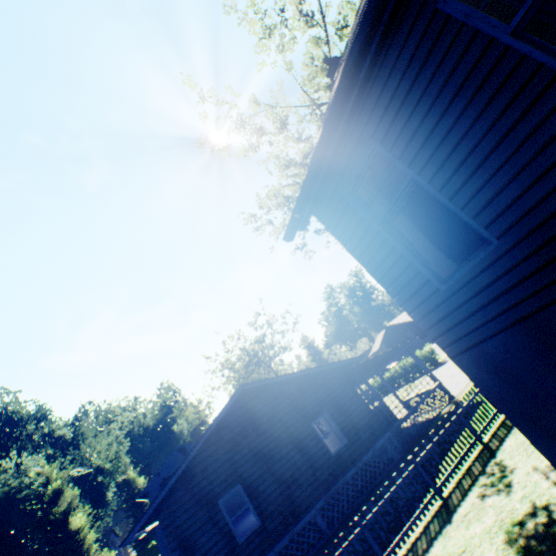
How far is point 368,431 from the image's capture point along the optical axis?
15.8 m

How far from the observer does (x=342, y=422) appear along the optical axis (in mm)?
15756

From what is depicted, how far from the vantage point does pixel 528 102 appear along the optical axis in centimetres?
293

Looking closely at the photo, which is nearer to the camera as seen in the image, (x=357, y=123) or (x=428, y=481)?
(x=357, y=123)

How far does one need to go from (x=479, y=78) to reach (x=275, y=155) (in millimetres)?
20561

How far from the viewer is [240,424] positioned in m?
14.7

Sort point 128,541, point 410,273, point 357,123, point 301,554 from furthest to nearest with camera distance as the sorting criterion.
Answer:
point 301,554
point 128,541
point 410,273
point 357,123

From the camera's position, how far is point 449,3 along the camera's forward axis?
3.05 metres

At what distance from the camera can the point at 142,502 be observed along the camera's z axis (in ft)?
209

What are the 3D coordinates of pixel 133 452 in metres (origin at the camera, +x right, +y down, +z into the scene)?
(-35.87, 42.90, 79.80)

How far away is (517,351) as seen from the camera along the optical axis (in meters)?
4.01

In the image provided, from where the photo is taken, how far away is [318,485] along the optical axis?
14.1 meters

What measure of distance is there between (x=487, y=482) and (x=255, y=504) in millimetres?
8569

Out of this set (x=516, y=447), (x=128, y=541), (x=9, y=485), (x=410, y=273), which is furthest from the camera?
(x=9, y=485)

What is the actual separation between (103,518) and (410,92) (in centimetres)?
5809

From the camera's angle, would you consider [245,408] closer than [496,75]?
No

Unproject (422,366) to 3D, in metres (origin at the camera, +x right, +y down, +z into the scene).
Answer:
(8.14, 4.96, 18.53)

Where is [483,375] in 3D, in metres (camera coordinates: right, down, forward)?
(2.80, 1.32, 4.52)

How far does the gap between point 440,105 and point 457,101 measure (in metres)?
0.18

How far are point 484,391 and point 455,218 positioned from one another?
2.45m

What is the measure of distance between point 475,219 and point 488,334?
5.06ft

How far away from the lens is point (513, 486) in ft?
26.5

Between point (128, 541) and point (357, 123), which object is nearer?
point (357, 123)
